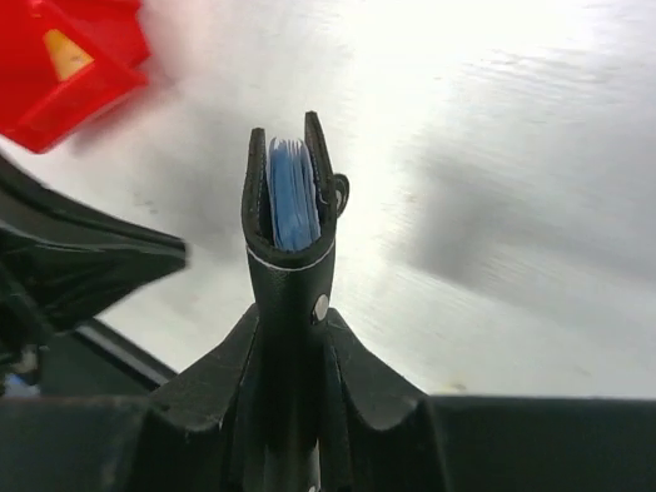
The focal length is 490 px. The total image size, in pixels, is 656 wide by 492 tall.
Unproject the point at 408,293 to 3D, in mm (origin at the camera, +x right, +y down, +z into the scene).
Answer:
(43, 26, 270)

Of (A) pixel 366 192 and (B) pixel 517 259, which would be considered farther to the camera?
(A) pixel 366 192

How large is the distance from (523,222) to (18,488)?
0.24 metres

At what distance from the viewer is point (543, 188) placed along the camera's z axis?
0.748 feet

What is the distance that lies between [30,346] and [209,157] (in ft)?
0.48

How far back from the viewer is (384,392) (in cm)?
8.0

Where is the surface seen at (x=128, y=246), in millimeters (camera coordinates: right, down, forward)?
(-101, 0, 243)

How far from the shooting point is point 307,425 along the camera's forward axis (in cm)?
11.5

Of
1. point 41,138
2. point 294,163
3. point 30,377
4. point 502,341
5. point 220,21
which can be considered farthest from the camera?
point 30,377

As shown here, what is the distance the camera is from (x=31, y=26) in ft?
1.10

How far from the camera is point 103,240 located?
233mm

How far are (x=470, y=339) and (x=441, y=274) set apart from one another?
3.7 cm

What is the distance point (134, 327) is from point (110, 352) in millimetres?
47

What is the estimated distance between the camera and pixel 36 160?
387 millimetres

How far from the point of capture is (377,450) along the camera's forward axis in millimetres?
47

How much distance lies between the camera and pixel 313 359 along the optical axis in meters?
0.11

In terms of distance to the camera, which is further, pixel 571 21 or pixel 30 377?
pixel 30 377

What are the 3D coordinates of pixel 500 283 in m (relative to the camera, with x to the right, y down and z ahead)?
(0.084, 0.019, 0.246)

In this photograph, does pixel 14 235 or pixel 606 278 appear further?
pixel 606 278

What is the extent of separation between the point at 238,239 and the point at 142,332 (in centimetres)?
13.1

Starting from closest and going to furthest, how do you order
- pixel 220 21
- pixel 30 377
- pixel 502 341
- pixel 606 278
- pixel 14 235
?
1. pixel 14 235
2. pixel 606 278
3. pixel 502 341
4. pixel 220 21
5. pixel 30 377

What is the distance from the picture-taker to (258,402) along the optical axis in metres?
0.09

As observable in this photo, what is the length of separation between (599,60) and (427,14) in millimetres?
76
